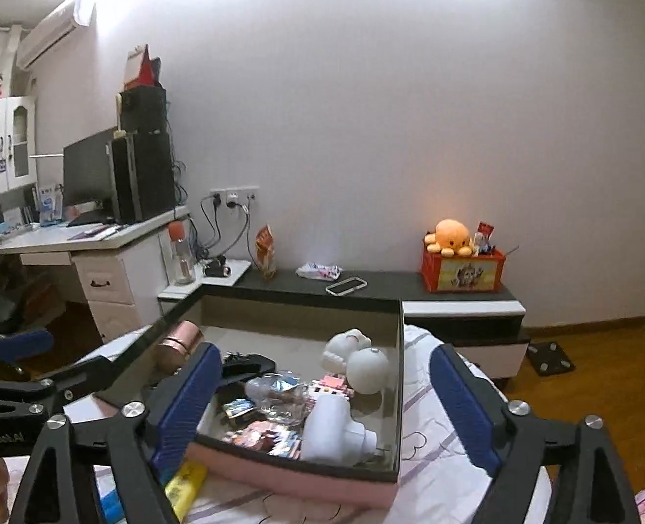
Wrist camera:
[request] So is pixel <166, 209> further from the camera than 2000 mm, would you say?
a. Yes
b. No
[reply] b.
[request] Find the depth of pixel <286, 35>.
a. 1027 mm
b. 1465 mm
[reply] a.
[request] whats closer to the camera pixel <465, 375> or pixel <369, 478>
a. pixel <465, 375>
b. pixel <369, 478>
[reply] a.
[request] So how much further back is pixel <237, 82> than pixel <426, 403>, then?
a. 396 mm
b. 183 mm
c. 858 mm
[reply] c.
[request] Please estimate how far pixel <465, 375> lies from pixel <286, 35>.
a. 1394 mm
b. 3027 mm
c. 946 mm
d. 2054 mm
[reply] a.
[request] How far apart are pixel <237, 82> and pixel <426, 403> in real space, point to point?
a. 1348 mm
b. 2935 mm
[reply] a.
